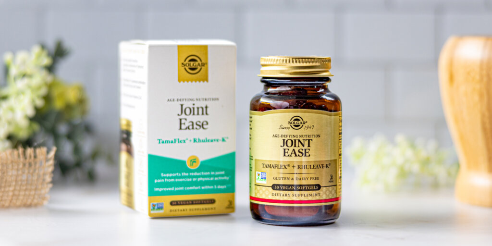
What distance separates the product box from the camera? The depth at the product box is 54.9 centimetres.
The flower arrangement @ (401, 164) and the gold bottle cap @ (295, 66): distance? As the crow flies, the flower arrangement @ (401, 164) to the gold bottle cap @ (295, 66) is 20.3 centimetres.
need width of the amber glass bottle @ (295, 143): Edge to edge, the amber glass bottle @ (295, 143) spans 5.6 centimetres.
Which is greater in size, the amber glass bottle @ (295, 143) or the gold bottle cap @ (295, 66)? Out of the amber glass bottle @ (295, 143) and the gold bottle cap @ (295, 66), the one that is bigger in person is the amber glass bottle.
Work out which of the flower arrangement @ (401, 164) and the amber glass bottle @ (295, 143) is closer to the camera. Checking the flower arrangement @ (401, 164) against the amber glass bottle @ (295, 143), the one with less depth is the amber glass bottle.
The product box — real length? The true length of the product box, not its pixel size, is 11.3 centimetres.
